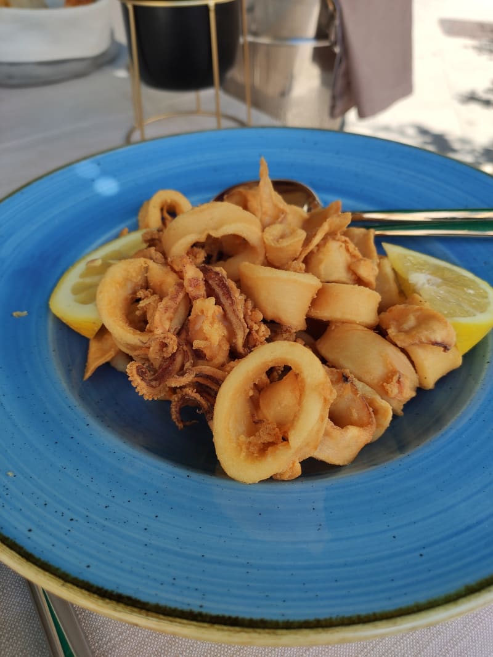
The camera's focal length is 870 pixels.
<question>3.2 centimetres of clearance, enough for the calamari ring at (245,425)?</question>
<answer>No.</answer>
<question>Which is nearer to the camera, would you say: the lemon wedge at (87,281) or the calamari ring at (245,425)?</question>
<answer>Going with the calamari ring.</answer>
